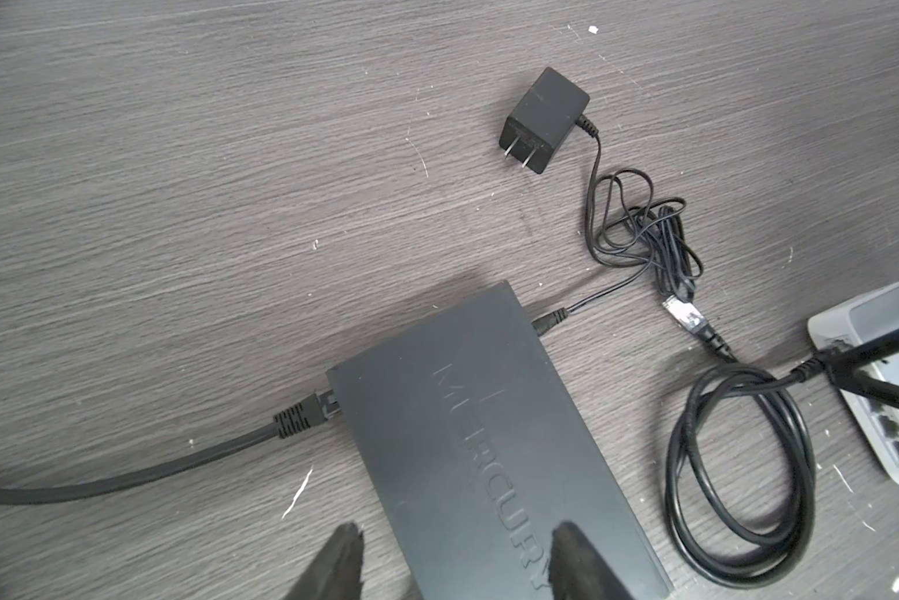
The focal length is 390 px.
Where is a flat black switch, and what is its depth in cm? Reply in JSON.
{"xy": [484, 452], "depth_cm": 18.6}
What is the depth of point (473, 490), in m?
0.181
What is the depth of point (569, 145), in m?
0.269
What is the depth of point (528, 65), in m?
0.282
